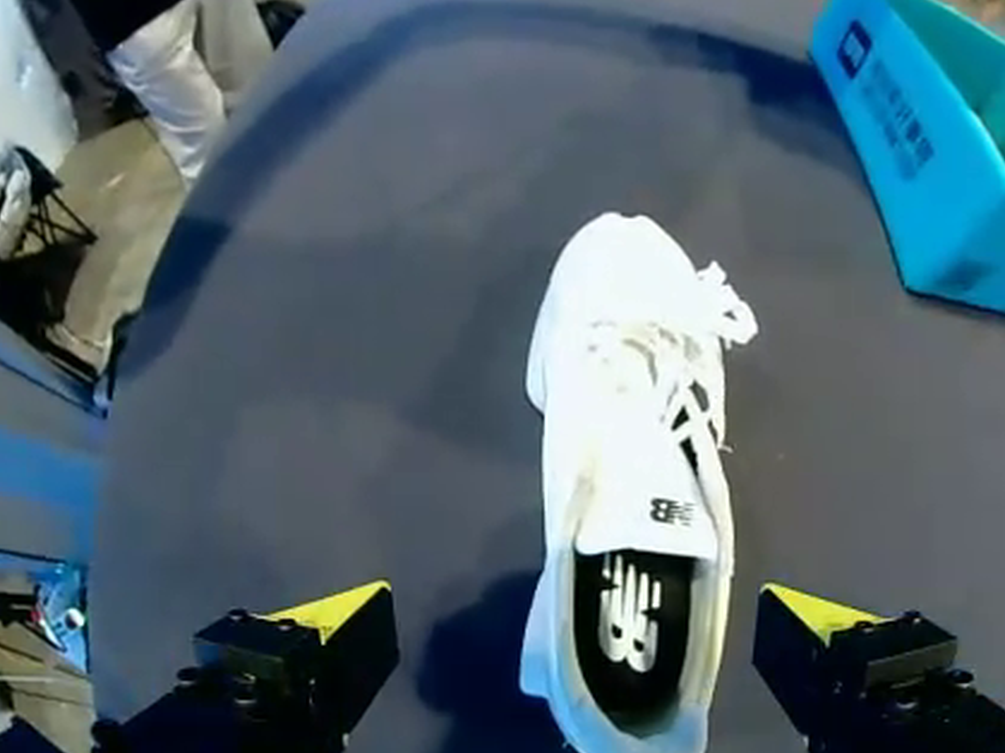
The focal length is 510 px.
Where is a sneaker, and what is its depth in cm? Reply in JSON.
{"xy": [629, 423], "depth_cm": 19.4}
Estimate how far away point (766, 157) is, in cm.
37.8
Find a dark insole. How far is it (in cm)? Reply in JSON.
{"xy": [639, 639], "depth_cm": 18.1}
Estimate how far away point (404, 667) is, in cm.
24.6
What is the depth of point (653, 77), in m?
0.404
